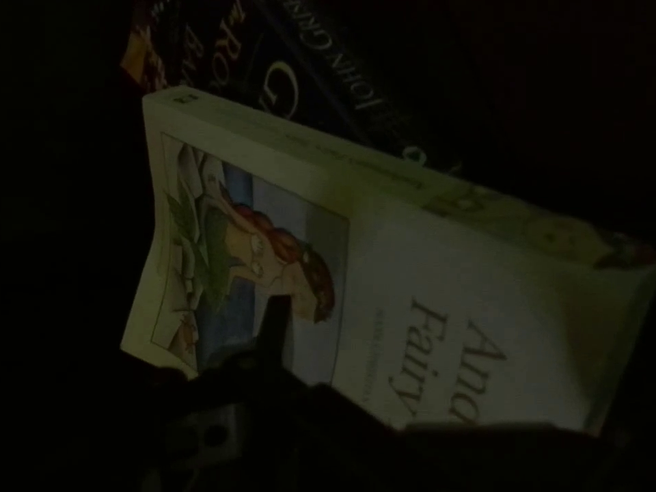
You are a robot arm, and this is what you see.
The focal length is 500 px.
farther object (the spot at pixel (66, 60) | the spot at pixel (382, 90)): spot at pixel (66, 60)
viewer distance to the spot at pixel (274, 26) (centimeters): 18.5
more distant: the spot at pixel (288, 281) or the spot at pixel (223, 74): spot at pixel (223, 74)
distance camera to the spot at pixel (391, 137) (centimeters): 16.7
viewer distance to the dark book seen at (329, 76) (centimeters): 17.5
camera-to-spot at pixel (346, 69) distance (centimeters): 17.5
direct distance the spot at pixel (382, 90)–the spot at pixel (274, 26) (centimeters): 4.9
